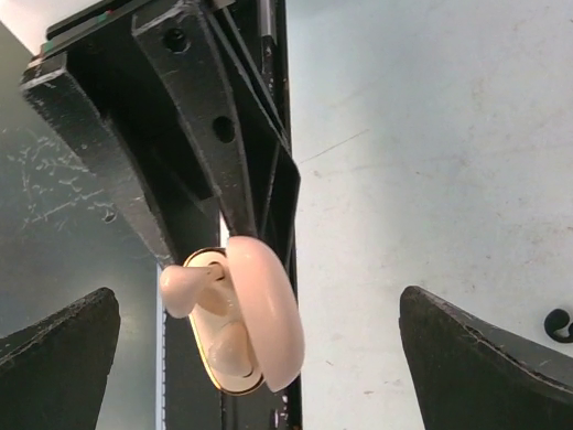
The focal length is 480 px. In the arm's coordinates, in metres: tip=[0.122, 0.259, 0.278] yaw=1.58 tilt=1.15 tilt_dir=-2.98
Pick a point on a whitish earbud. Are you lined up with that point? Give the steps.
Whitish earbud: at (182, 282)
Spot straight below the gripper: (257, 295)
Gap right in the image ~ -0.026 m
Gap up in the image ~ 0.005 m
Image right, in the arm's axes = (cos(yaw), sin(yaw)) = (cos(1.58), sin(1.58)) = (-0.009, 1.000)
Image up, in the arm's axes = (-sin(yaw), cos(yaw)) = (-1.000, -0.009)
Move = gap right * image right + gap up * image up = -0.026 * (-0.009, 1.000) + 0.005 * (-1.000, -0.009) = (-0.005, -0.026) m
Target = tip + move = (0.122, 0.259) + (-0.005, -0.026) = (0.117, 0.233) m
Distance to move = sqrt((-0.005)**2 + (-0.026)**2) = 0.026 m
Lined up (within 0.02 m)? 0.026 >= 0.02, so no
